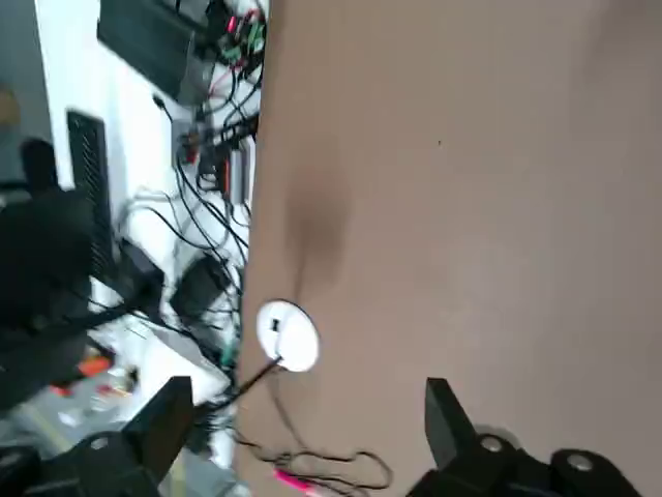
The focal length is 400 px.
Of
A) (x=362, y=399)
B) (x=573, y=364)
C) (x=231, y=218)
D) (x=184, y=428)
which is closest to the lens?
(x=184, y=428)

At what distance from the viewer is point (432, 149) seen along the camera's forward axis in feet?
1.66

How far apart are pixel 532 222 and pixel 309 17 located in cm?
39.7

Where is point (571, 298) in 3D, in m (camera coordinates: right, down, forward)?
(0.281, 0.052, 0.469)

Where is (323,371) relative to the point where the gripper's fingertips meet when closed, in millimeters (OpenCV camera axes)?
(-9, 159, 563)

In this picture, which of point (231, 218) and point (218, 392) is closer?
point (231, 218)

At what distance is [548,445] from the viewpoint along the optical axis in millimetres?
534

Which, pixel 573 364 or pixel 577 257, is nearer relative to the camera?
pixel 577 257

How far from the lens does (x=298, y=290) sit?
0.70 m

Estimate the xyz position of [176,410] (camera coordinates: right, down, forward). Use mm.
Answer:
(-50, 50, 127)

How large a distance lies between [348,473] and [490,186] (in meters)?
0.60

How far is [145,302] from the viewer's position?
0.94 meters

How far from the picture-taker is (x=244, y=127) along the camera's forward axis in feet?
2.16

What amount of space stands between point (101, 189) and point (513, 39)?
2.921 feet

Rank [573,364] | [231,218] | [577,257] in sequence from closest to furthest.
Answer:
[577,257] < [573,364] < [231,218]

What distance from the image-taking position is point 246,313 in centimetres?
78.6

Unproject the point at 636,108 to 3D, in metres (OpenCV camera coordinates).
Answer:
(0.298, -0.143, 0.390)

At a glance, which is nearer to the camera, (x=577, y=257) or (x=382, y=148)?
(x=577, y=257)

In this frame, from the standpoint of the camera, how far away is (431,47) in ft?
1.55

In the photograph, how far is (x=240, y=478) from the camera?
97.1 centimetres

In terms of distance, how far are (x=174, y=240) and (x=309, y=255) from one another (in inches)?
13.88

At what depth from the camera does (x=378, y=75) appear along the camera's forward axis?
517 millimetres

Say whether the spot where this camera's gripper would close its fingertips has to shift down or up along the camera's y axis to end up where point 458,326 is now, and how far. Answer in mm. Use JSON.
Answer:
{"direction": "down", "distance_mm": 50}

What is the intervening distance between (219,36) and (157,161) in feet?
0.98

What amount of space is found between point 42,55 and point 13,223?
42.8 cm

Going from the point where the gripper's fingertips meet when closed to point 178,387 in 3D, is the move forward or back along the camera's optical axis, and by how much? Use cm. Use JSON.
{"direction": "back", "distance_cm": 2.6}

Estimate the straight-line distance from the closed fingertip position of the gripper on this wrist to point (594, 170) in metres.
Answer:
0.41
